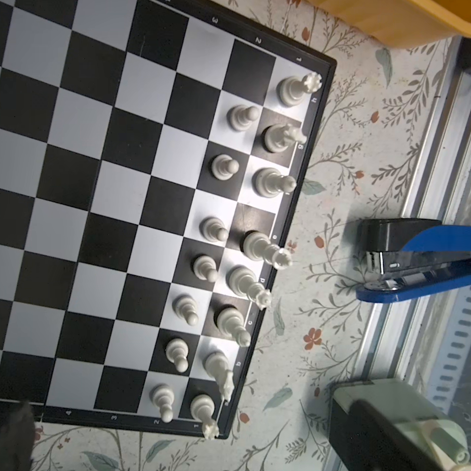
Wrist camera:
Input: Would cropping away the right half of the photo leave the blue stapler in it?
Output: no
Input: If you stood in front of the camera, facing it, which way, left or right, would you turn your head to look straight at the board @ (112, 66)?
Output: right
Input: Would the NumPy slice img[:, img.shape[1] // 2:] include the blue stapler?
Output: yes
